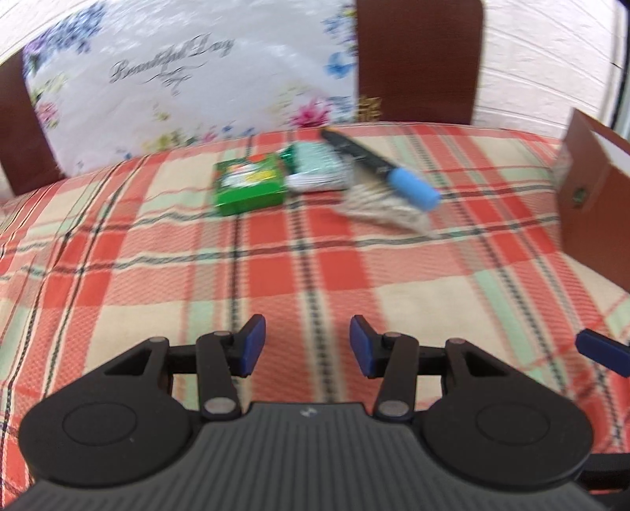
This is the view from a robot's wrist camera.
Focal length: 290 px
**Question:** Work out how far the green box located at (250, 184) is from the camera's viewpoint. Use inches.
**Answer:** 9.2 inches

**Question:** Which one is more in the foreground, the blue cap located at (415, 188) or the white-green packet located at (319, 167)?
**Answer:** the blue cap

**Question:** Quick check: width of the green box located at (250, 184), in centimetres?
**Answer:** 5.9 centimetres

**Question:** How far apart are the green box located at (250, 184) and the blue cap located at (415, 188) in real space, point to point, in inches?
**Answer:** 5.1 inches

